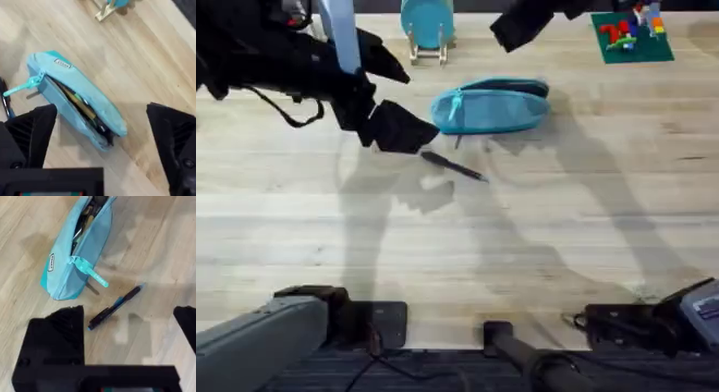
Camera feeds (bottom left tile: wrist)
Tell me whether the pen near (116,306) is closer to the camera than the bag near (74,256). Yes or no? no
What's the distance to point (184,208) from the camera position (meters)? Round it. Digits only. 0.46
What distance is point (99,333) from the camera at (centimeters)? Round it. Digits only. 38
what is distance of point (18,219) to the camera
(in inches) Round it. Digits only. 16
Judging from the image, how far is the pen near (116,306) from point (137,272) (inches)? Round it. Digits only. 3
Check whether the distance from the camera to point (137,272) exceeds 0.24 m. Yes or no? yes
